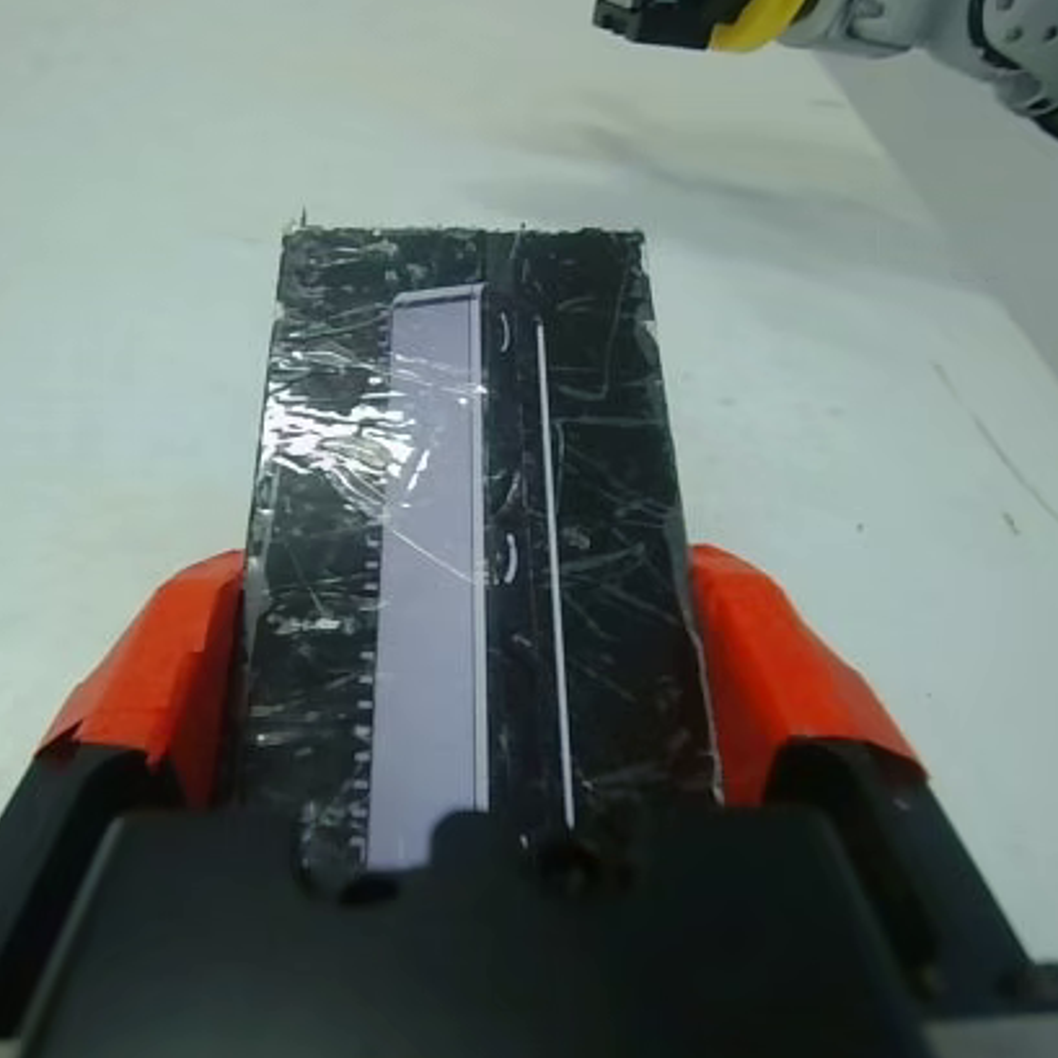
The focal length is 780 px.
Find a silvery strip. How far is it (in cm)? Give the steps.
Location: (438, 508)
Edge pixels: (381, 575), (484, 579)
Size in the image = √((484 - 381)² + (579 - 575)²) = 103 px
Real size ≈ 1.5 cm
Depth = focal length · real size / size in the image = 780 · 1.5 / 103 = 11.4 cm
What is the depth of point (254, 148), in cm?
26.7
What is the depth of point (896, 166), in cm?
38.1
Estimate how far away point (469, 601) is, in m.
0.109
